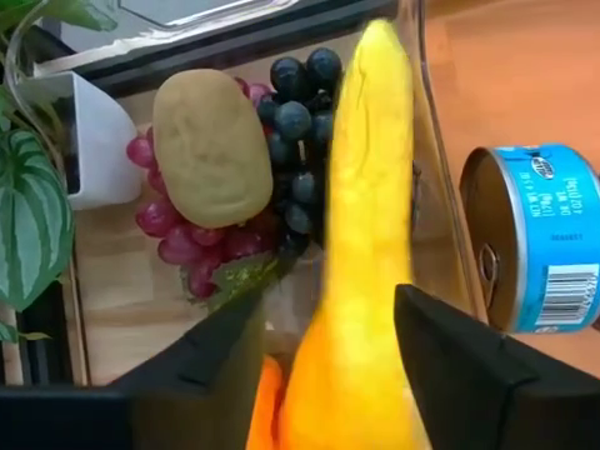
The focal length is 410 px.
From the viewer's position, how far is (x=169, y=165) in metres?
0.171

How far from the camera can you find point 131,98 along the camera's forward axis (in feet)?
0.892

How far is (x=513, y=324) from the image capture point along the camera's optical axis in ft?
0.519

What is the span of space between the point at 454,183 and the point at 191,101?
14.8 centimetres

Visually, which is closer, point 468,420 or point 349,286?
point 468,420

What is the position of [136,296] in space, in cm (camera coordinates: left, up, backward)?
(10.7, -4.7, -26.5)

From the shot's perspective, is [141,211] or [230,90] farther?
[141,211]

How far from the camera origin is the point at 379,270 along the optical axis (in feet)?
0.547

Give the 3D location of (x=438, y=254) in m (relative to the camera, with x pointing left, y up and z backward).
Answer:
(-0.079, -0.017, -0.231)

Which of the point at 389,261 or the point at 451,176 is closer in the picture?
the point at 389,261

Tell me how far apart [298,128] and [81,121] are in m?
0.112

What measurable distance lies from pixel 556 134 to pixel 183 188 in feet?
0.657

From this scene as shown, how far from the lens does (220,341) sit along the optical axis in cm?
7.2

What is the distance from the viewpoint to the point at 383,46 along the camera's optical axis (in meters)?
0.170

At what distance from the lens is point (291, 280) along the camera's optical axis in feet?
0.802

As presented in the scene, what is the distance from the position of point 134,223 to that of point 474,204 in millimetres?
207

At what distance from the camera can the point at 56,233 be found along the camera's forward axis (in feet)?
0.537

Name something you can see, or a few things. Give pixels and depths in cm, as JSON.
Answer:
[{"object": "loose banana", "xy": [361, 250], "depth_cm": 16.9}, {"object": "cans", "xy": [525, 238], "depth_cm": 14.4}]
